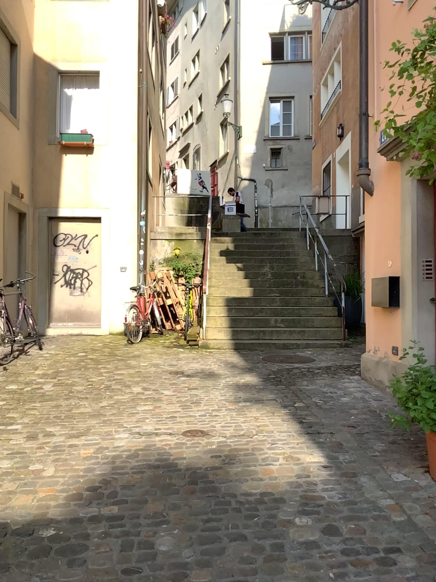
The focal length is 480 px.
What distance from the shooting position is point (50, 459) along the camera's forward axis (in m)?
3.15

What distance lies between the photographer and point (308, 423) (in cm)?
376

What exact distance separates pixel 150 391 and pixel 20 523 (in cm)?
236

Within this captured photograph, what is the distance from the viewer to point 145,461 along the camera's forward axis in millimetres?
3104

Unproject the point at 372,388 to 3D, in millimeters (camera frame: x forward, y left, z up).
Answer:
(4660, -1477, -956)

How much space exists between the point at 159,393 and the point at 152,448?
1340mm

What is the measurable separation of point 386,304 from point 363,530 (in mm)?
2735

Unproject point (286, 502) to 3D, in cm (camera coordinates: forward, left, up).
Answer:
(254, -35, -112)

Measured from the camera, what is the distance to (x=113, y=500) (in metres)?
2.60

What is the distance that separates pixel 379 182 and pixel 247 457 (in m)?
2.96

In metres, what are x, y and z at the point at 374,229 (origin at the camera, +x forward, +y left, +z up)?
(4.86, -1.56, 0.60)

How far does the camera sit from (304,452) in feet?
10.5

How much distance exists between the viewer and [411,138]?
9.25ft

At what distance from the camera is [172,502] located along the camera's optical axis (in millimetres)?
2561

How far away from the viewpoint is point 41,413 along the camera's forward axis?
13.4ft

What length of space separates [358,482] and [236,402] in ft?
5.60

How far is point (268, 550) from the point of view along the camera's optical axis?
2135mm
